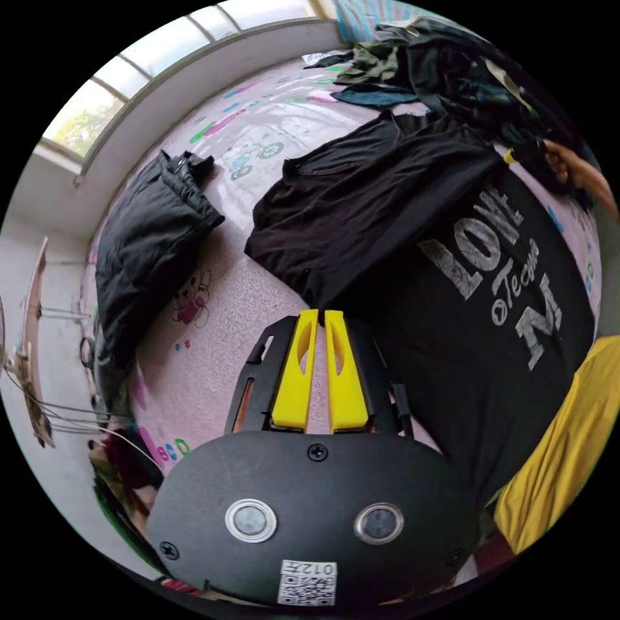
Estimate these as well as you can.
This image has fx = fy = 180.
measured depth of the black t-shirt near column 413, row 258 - 22 centimeters
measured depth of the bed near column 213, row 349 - 27 centimeters
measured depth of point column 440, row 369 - 19 centimeters
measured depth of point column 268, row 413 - 6 centimeters
